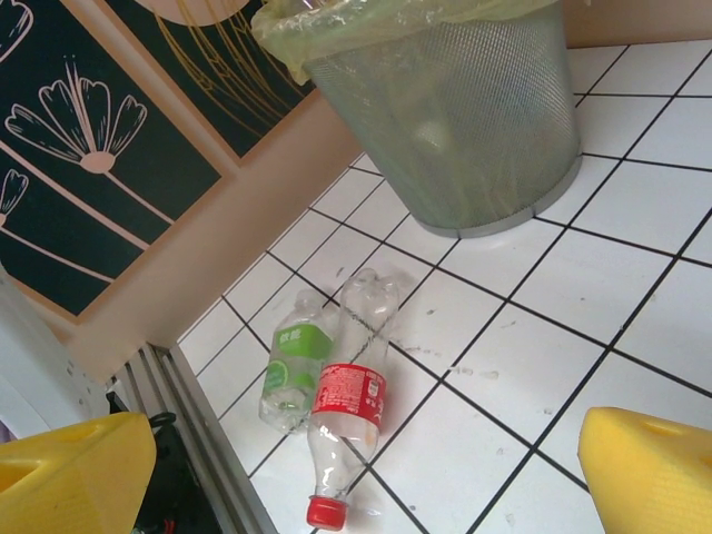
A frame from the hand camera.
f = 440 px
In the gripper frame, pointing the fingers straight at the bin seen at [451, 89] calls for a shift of 7.5 centimeters to the right and 4.6 centimeters up.
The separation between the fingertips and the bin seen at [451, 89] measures 33.1 centimeters.
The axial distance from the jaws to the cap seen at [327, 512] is 14.9 centimeters.
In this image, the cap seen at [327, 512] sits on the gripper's left.
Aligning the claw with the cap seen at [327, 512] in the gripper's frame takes 2.4 centimeters to the left and 24.1 centimeters down.
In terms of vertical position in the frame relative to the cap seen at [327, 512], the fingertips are further up.
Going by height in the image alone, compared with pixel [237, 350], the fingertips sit lower.
